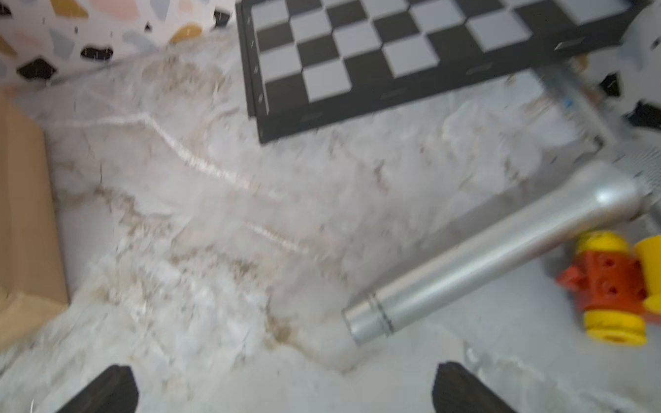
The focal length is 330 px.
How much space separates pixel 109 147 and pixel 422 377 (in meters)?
0.386

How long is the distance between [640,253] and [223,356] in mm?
274

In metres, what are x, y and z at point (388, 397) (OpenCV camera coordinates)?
(0.036, 0.119, 0.234)

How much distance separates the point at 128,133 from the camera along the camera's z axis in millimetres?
365

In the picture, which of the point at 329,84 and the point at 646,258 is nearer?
the point at 646,258

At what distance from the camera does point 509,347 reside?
243mm

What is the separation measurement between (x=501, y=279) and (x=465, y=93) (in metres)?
0.170

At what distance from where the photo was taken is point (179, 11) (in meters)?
0.433

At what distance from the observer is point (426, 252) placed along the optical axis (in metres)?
0.275

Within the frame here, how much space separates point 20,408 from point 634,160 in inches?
18.98

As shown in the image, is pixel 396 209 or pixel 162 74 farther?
pixel 162 74

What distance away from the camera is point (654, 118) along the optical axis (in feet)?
1.105

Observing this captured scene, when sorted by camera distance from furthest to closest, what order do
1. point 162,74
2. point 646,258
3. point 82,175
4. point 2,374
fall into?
point 162,74 > point 82,175 > point 2,374 > point 646,258

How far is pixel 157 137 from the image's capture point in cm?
35.8

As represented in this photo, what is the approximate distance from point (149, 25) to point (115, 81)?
9.5cm

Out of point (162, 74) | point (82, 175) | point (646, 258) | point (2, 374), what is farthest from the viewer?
point (162, 74)

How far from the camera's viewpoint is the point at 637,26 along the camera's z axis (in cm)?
32.9

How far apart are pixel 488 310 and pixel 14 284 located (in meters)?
0.358

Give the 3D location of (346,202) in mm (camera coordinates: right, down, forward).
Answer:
(12, -4, 300)

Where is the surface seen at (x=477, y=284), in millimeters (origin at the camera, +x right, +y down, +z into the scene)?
(96, 48, 241)

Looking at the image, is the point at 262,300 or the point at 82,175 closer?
the point at 262,300

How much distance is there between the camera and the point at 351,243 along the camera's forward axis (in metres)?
0.283

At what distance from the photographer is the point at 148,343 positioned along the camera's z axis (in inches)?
10.22
